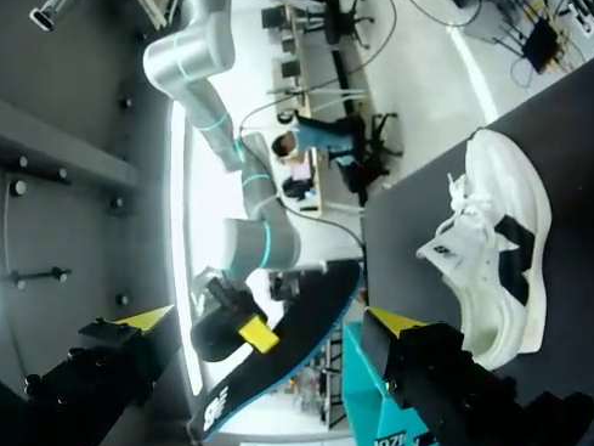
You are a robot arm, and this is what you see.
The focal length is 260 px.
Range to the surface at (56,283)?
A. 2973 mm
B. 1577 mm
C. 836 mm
B. 1577 mm
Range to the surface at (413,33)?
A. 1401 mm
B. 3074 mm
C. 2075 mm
A. 1401 mm
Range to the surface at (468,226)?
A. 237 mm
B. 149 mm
A. 237 mm
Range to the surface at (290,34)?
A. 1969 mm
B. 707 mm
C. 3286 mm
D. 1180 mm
C. 3286 mm
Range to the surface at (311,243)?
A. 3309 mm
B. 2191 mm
A. 3309 mm
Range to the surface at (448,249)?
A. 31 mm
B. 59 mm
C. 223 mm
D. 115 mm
C. 223 mm
